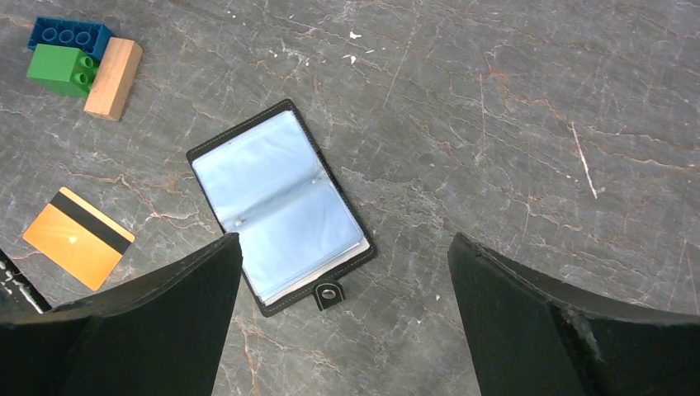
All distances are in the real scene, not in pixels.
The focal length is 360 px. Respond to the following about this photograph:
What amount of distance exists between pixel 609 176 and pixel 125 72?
17.05 inches

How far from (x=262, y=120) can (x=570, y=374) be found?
0.293 meters

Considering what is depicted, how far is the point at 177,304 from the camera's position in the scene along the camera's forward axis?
92 mm

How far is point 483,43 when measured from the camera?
327mm

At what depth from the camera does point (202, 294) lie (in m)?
0.108

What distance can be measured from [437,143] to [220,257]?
0.232m

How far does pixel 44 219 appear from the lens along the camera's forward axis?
0.306 m

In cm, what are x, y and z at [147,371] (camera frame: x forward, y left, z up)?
(7.9, 4.5, -3.9)

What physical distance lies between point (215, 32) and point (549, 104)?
1.032 ft

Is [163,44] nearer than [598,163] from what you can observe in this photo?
No

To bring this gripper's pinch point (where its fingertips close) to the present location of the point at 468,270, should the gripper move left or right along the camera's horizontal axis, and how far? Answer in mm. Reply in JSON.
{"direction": "right", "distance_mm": 43}

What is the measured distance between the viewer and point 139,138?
1.047ft

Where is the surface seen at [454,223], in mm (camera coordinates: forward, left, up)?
(294, -88, -20)

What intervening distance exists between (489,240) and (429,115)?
0.390 ft

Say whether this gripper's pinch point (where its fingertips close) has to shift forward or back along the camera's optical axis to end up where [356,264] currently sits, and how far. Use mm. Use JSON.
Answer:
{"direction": "forward", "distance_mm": 136}

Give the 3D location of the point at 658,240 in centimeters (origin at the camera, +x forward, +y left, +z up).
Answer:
(28.6, -25.1, -3.3)

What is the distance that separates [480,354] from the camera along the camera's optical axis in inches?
4.50

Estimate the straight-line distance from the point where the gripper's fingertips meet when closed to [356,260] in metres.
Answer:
0.138

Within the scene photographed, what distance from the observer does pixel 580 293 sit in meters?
0.084

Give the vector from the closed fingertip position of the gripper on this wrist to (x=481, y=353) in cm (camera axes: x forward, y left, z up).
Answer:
(-3.7, -4.4, -3.2)

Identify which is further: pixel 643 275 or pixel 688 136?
pixel 688 136

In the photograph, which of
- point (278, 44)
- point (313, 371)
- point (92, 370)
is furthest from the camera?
point (278, 44)

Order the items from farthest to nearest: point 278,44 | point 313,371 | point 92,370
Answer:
point 278,44 > point 313,371 > point 92,370

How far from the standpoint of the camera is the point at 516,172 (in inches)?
11.87

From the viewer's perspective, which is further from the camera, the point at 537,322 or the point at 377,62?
the point at 377,62

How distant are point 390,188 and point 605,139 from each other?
0.191 m

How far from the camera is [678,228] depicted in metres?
0.288
